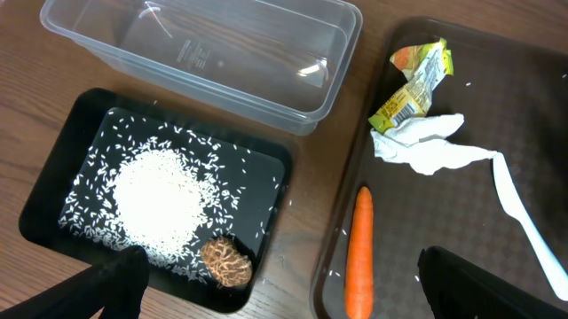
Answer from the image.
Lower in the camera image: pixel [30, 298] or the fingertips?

pixel [30, 298]

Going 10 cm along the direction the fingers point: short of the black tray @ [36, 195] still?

yep

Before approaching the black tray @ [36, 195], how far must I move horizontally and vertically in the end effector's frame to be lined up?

28.8 cm to the left, 10.9 cm down

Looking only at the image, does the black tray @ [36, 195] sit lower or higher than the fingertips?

higher

